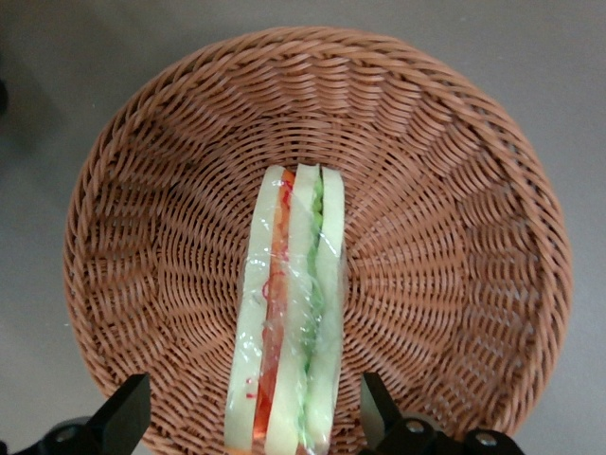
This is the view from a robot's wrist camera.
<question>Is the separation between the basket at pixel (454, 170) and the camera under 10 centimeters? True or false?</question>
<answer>False.</answer>
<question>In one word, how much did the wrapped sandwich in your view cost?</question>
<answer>Unknown</answer>
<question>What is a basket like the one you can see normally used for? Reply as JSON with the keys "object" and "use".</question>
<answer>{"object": "basket", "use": "holding or carrying items such as food"}</answer>
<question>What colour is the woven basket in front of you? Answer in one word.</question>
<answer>Brown</answer>
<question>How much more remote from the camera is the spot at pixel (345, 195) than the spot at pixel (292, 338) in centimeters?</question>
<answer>About 4 centimeters.</answer>
